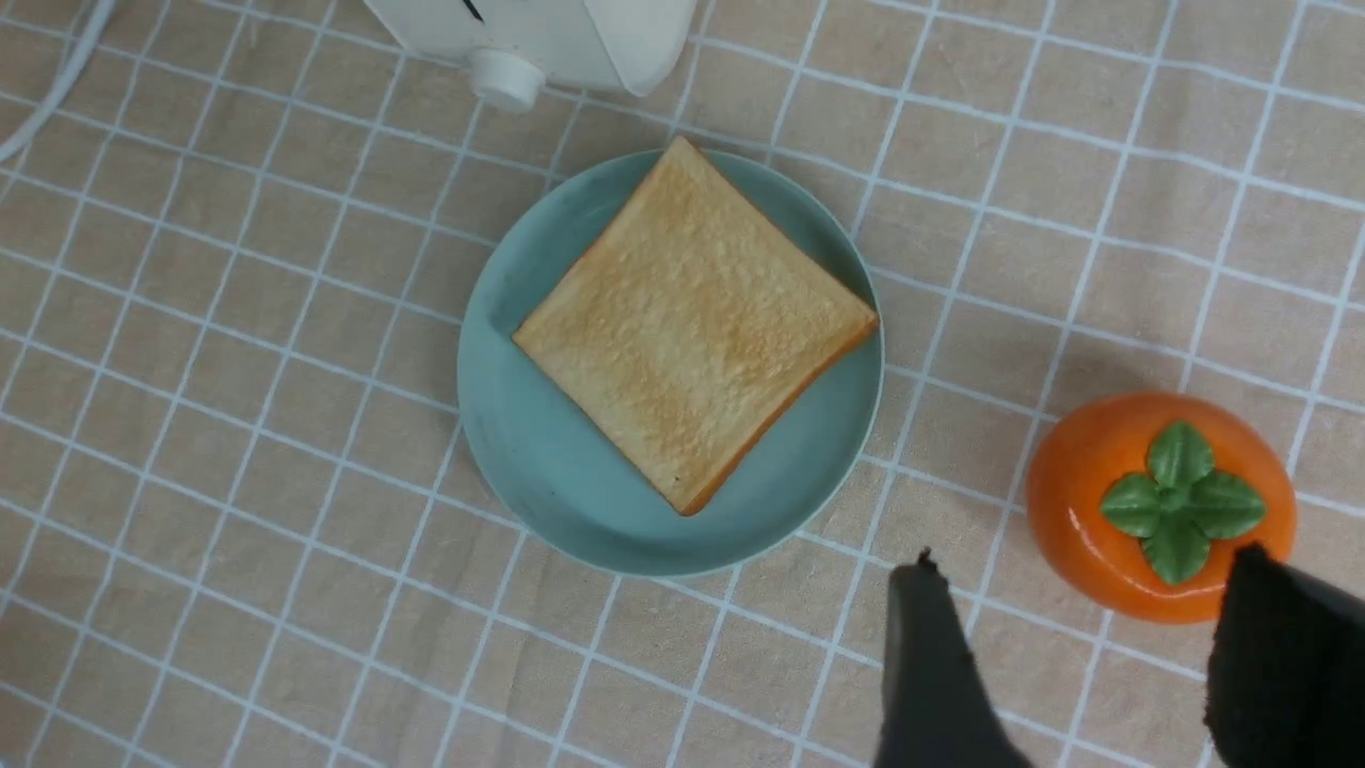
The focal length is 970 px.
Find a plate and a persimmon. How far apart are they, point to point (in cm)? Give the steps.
Plate: pixel (512, 447), depth ≈ 43.2 cm
Persimmon: pixel (1157, 502), depth ≈ 33.3 cm
Gap in the image plane ≈ 24.1 cm
Depth gap = 43.2 − 33.3 = 9.9 cm
Straight-line distance = √(gap in the image plane² + depth gap²) = √(24.1² + 9.9²) = 26.1 cm
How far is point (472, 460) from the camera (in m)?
0.443
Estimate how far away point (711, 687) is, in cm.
40.6
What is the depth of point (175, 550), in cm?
46.6
